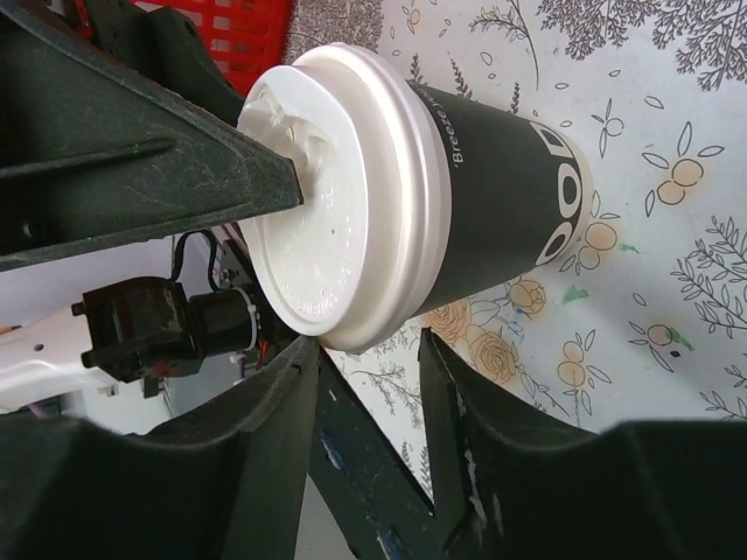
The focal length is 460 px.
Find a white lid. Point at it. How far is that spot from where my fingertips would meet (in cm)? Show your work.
Where the fingertips would meet: pixel (369, 344), depth ≈ 14.9 cm
White lid: pixel (346, 261), depth ≈ 11.8 cm
Forward = object depth - fingertip depth = 11.8 - 14.9 = -3.1 cm
Right of the fingertips ≈ -0.6 cm
Down from the fingertips ≈ -2.5 cm
Total distance = √(forward² + right² + down²) = √((-3.1)² + (-0.6)² + (-2.5)²) = 4.0 cm
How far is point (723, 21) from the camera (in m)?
0.142
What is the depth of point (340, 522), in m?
0.392
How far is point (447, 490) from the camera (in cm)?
10.4
